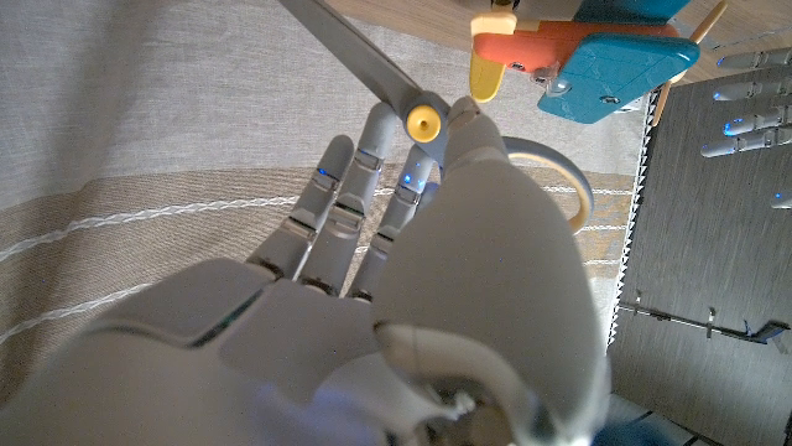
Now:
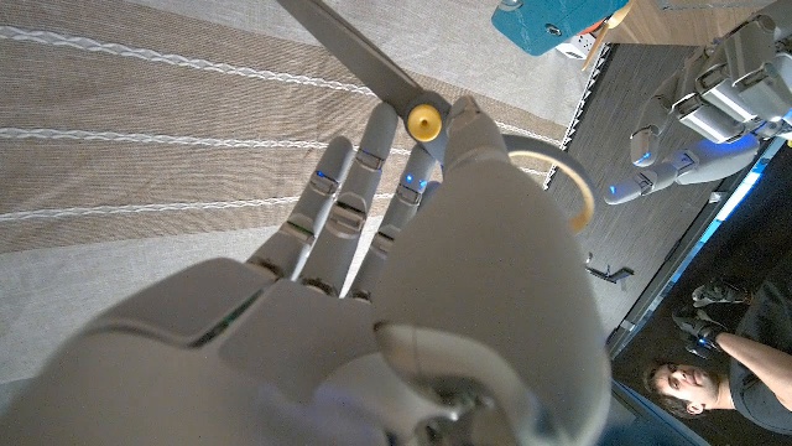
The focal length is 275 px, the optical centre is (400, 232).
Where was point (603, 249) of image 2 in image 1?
[727, 301]
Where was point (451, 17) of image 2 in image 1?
[492, 112]
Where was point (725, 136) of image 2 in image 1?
out of view
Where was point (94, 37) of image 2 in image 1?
[226, 199]
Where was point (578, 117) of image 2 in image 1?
[644, 163]
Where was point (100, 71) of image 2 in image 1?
[228, 222]
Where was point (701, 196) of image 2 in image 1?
out of view
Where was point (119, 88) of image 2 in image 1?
[239, 232]
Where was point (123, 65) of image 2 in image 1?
[242, 214]
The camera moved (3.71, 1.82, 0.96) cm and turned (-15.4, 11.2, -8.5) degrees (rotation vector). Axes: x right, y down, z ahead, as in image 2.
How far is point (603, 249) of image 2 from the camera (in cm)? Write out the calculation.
Same point in image 1: (727, 301)
Lens distortion: small
Without the rotation = (727, 301) rotated by (15.4, -11.2, 8.5) degrees = (605, 255)
Disparity in y = 255 − 249 = 6 px, too small to triangulate
Depth by eye ≈ 184.7 cm
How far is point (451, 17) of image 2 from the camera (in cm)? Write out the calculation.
Same point in image 1: (492, 112)
Lens distortion: small, but non-square pixels can throw off triangulation
Depth by eye ≈ 59.3 cm
